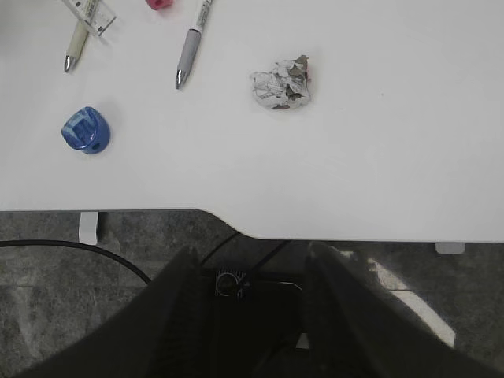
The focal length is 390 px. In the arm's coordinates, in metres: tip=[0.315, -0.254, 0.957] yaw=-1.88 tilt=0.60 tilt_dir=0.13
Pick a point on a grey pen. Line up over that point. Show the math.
Grey pen: at (81, 33)
Going straight down, the gripper lands at: (311, 231)
Offset right in the image ≈ -0.226 m
Offset up in the image ≈ 0.195 m
Image right, in the arm's axes = (cos(yaw), sin(yaw)) = (cos(-1.88), sin(-1.88)) = (-0.304, -0.953)
Image up, in the arm's axes = (-sin(yaw), cos(yaw)) = (0.953, -0.304)
Move = offset right × image right + offset up × image up = -0.226 × (-0.304, -0.953) + 0.195 × (0.953, -0.304) = (0.255, 0.156) m
Goal = tip + move = (0.315, -0.254) + (0.255, 0.156) = (0.570, -0.098) m
Distance to move = √(0.255² + 0.156²) = 0.299 m
Already lined up (within 0.02 m)? 0.299 ≥ 0.02, so no
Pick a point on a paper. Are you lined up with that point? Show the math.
Paper: at (280, 88)
Going straight down, the gripper lands at: (311, 231)
Offset right in the image ≈ -0.020 m
Offset up in the image ≈ 0.111 m
Image right, in the arm's axes = (cos(yaw), sin(yaw)) = (cos(-1.88), sin(-1.88)) = (-0.304, -0.953)
Image up, in the arm's axes = (-sin(yaw), cos(yaw)) = (0.953, -0.304)
Move = offset right × image right + offset up × image up = -0.020 × (-0.304, -0.953) + 0.111 × (0.953, -0.304) = (0.112, -0.015) m
Goal = tip + move = (0.315, -0.254) + (0.112, -0.015) = (0.427, -0.269) m
Distance to move = √(0.112² + (-0.015)²) = 0.113 m
Lined up (within 0.02 m)? 0.113 ≥ 0.02, so no
